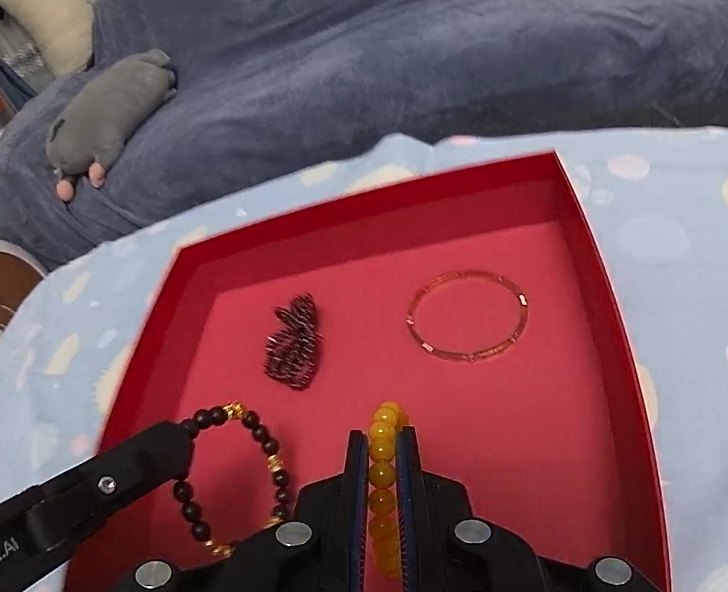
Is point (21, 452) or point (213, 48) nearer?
point (21, 452)

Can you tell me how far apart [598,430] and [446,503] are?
0.105 m

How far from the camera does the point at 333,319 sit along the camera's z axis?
256 millimetres

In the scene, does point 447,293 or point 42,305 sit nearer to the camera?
point 447,293

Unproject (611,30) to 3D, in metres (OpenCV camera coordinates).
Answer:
(0.395, -0.448, 0.570)

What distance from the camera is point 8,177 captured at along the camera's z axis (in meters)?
0.915

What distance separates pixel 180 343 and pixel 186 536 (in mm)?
123

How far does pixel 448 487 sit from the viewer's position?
3.60 inches

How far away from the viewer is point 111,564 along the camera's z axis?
17.4 cm

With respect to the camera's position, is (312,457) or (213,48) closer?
(312,457)

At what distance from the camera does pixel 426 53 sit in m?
0.675

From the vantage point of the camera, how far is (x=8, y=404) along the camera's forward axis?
1.227ft

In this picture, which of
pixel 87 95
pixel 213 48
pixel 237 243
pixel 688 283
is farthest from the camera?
pixel 213 48

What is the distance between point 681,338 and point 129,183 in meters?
1.030

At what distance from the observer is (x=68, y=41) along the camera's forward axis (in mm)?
1233

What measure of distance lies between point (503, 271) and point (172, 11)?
1410 mm

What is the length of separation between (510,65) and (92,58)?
4.798 feet

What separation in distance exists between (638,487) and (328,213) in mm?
207

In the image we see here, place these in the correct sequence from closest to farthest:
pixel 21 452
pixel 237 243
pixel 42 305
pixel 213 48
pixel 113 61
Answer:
pixel 237 243 → pixel 21 452 → pixel 42 305 → pixel 213 48 → pixel 113 61

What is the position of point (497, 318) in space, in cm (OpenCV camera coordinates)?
(6.5, 1.0, 21.5)

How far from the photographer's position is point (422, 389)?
20.5cm

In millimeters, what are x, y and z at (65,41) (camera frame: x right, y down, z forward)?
(-1126, -984, 1232)

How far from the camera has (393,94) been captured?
27.77 inches
